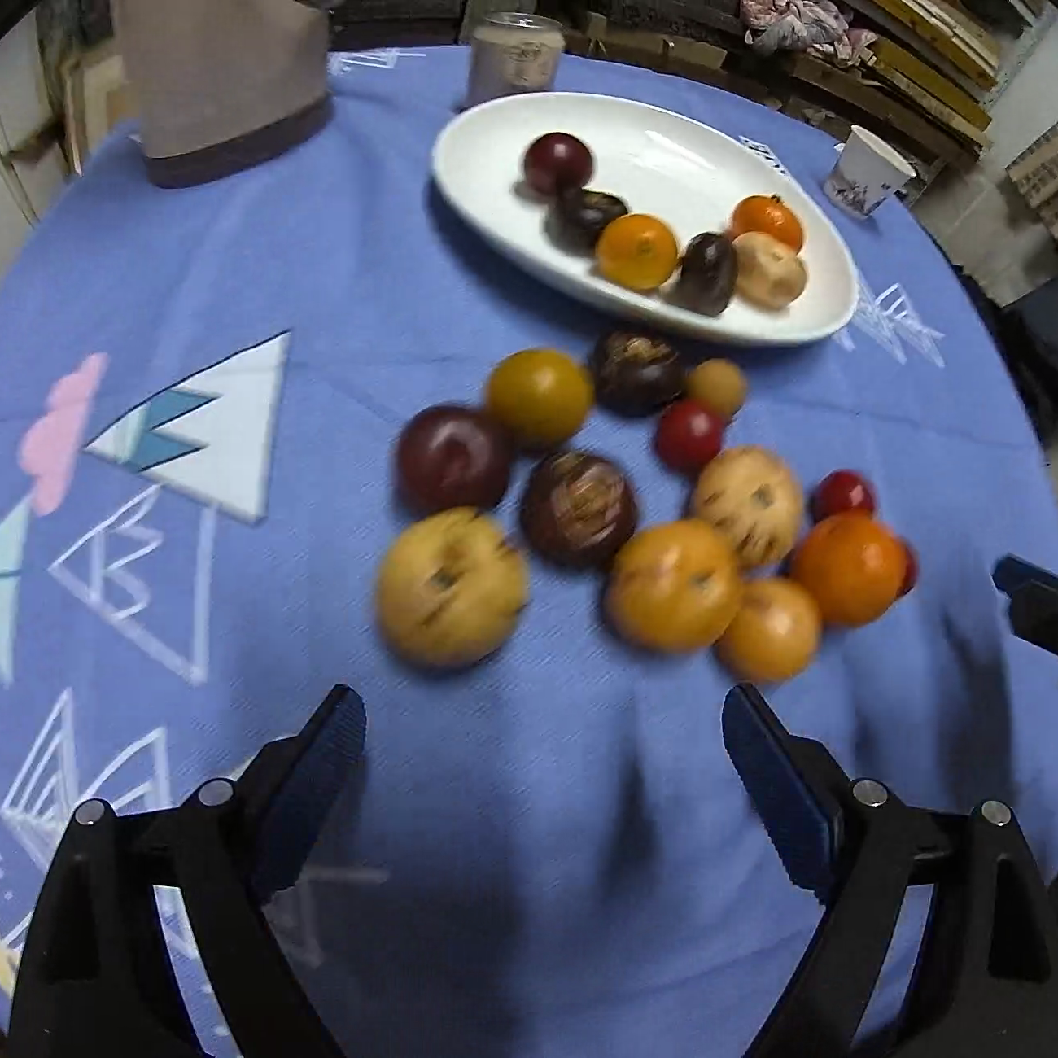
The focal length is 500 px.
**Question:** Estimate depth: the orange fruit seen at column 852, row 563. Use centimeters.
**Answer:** approx. 15.7 centimeters

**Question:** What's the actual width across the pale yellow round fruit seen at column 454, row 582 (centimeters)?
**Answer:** approx. 4.5 centimeters

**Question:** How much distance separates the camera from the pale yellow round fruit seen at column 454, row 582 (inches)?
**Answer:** approx. 5.2 inches

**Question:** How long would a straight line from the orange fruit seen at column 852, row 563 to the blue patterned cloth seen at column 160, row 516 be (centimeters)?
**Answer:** approx. 26.1 centimeters

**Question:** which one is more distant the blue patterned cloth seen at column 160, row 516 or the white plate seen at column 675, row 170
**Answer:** the white plate

